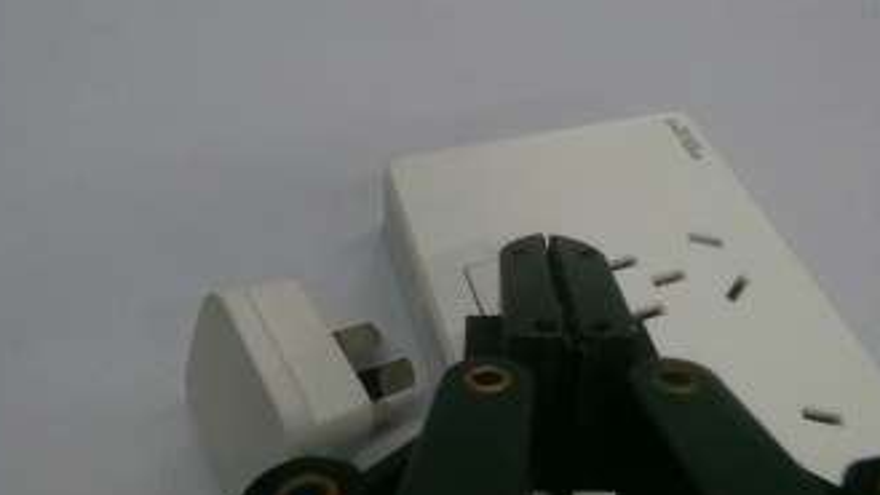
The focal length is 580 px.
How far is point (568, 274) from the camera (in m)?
0.091
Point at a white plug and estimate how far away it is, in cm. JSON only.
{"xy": [284, 405], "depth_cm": 9.0}
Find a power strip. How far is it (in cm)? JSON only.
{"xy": [627, 185], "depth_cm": 14.1}
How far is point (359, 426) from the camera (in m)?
0.098
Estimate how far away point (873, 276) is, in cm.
16.7
